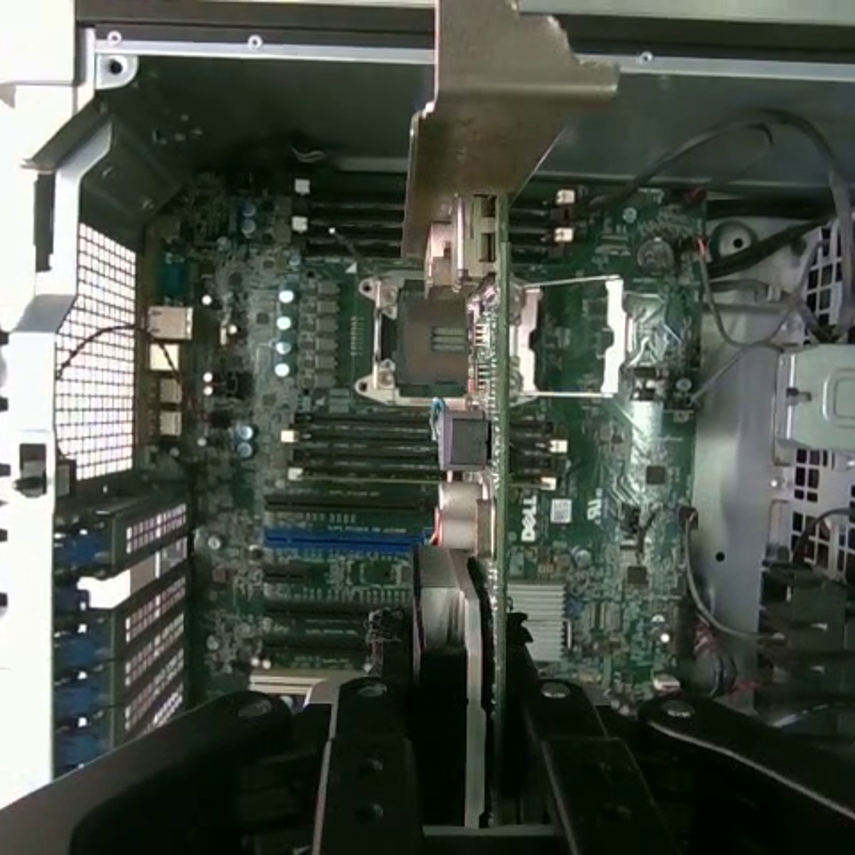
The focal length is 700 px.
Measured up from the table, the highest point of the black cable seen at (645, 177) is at 4.4 inches.
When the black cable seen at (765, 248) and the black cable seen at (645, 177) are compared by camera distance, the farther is the black cable seen at (765, 248).
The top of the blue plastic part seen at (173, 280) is 1.1 inches above the table.
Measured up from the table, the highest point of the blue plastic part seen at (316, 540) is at 0.7 inches.
